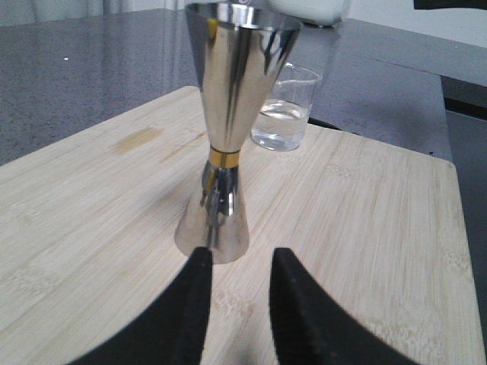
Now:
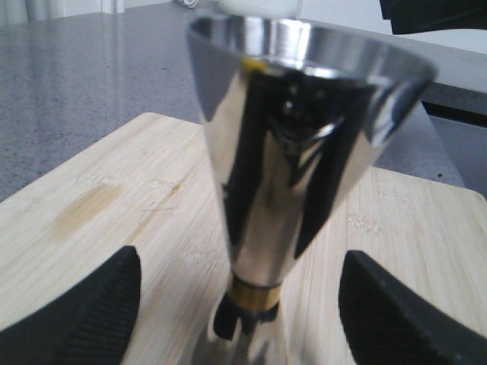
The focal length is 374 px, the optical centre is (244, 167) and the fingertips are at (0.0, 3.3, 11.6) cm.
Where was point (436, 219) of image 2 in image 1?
[401, 174]
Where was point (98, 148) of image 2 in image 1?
[149, 106]
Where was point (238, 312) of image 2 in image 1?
[211, 167]
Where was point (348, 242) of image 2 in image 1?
[321, 179]
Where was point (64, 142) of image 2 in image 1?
[125, 103]
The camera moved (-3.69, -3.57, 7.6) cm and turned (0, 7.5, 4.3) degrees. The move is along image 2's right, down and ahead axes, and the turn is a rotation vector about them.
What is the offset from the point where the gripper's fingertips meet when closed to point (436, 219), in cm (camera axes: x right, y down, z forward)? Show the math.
Match in image 1: (401, 174)
Lens distortion: small
Corrected for the turn = (401, 174) rotated by (0, -7.5, -4.3) degrees = (346, 164)
Parallax in x = 346 - 436 = -90 px
Pixels from centre = 346 - 244 = 102 px
Depth = (focal length · move right - pixels from centre · move ahead) / parallax = (374 · (-3.69) - 102 · 7.6) / (-90) = (-1380.06 - 775.2) / (-90) = -2155.26 / (-90) = 23.9 cm
Right of the camera = (x - centre x) · depth / focal length = (436 - 244) · 23.9 / 374 = 12.3 cm
Down from the camera = (y - centre y) · depth / focal length = (219 - 167) · 23.9 / 374 = 3.3 cm
From the fingertips = (right, down, depth) - fingertips = (12.3, 3.3, 23.9) - (0.0, 3.3, 11.6) = (12.3, 0.0, 12.3) cm
Between the fingers? no
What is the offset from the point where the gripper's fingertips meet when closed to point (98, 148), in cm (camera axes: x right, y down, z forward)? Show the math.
Match in image 1: (149, 106)
Lens distortion: small
Corrected for the turn = (149, 106) rotated by (0, -7.5, -4.3) degrees = (90, 113)
Parallax in y = 113 - 148 = -35 px
Pixels from centre = 113 - 167 = -54 px
Depth = (focal length · move down - pixels from centre · move ahead) / parallax = (374 · (-3.57) - (-54) · 7.6) / (-35) = (-1335.18 - (-410.4)) / (-35) = -924.78 / (-35) = 26.4 cm
Right of the camera = (x - centre x) · depth / focal length = (98 - 244) · 26.4 / 374 = -10.3 cm
Down from the camera = (y - centre y) · depth / focal length = (148 - 167) · 26.4 / 374 = -1.3 cm
From the fingertips = (right, down, depth) - fingertips = (-10.3, -1.3, 26.4) - (0.0, 3.3, 11.6) = (-10.3, -4.6, 14.8) cm
Between the fingers? no
